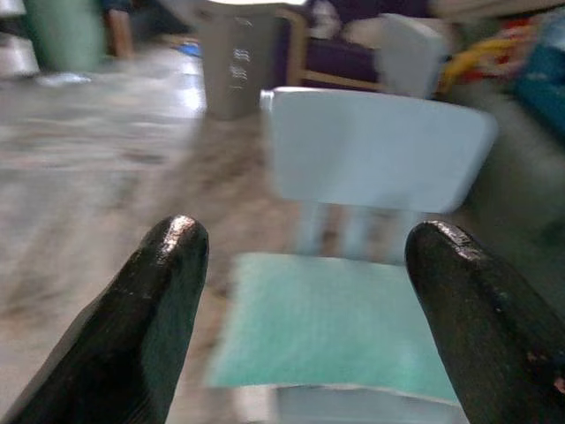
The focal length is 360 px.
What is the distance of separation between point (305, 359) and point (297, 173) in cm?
29.9

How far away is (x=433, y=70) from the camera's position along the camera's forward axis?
1010 millimetres

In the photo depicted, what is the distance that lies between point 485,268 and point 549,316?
0.59 inches

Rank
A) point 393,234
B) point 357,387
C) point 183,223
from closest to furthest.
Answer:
1. point 183,223
2. point 357,387
3. point 393,234

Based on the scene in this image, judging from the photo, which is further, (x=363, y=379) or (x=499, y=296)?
(x=363, y=379)

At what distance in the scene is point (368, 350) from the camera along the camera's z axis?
54.4cm

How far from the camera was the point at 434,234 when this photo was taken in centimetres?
9.9

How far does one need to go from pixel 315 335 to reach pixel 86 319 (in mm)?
528

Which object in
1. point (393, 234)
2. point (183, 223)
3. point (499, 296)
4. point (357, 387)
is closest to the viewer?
point (499, 296)

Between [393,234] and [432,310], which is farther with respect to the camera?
[393,234]

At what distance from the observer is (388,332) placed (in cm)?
56.6

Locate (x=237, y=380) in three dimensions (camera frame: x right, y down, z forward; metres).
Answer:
(-0.069, 0.240, 0.509)

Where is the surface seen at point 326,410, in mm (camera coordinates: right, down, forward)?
(61, 302, 545)

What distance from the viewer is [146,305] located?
0.065 m

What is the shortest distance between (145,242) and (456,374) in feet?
0.244

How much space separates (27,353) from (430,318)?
1055 mm

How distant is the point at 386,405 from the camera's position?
1.810ft

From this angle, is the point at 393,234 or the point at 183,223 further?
the point at 393,234

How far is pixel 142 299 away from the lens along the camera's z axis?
6.5cm

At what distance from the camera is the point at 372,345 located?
0.548m

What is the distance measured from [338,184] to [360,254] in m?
0.163

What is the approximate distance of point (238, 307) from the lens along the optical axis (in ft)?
1.948

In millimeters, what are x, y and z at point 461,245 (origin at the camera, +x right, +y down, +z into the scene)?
(43, 8, 89)
